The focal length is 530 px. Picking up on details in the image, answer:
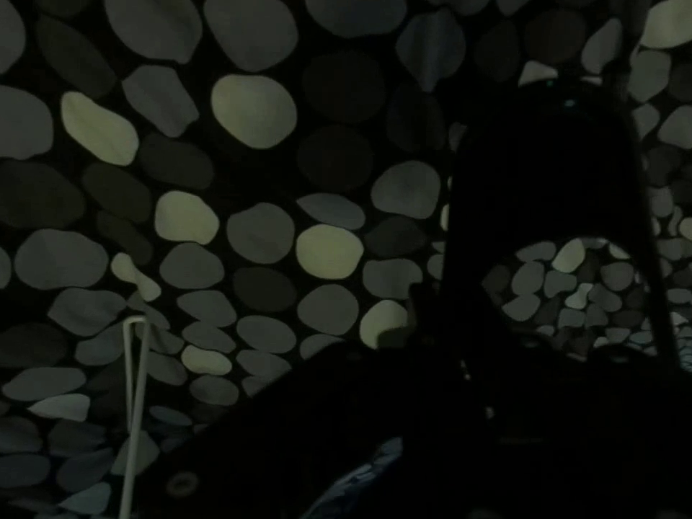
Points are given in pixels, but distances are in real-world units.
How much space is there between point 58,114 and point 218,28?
0.100m

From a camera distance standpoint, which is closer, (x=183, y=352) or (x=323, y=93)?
(x=323, y=93)

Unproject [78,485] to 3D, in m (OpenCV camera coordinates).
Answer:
(-0.267, 0.226, 0.528)

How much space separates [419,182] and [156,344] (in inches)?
10.18

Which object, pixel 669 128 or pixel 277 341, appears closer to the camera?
pixel 669 128

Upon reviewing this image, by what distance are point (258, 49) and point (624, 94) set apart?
0.200 metres

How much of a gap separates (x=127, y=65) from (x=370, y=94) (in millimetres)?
117

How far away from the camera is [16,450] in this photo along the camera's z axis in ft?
1.528

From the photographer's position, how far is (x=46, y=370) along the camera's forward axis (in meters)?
0.413

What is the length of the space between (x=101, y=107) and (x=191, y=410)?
318mm

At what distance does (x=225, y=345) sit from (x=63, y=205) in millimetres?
161

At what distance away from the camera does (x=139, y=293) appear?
0.396 metres

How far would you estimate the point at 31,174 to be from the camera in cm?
29.5

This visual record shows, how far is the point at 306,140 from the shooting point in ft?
0.941

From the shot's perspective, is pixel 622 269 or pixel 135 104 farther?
pixel 622 269

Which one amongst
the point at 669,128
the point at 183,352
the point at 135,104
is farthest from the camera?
the point at 183,352

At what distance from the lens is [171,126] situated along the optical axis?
0.276 metres

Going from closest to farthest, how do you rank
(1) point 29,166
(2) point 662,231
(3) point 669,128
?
(1) point 29,166 → (3) point 669,128 → (2) point 662,231

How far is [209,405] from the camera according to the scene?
19.16 inches

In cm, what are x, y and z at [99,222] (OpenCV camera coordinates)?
(-15.1, -2.3, 32.6)

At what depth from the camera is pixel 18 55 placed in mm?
247

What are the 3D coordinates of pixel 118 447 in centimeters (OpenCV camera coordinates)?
(-23.1, 19.1, 53.7)

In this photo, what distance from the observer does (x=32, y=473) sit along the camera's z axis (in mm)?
492
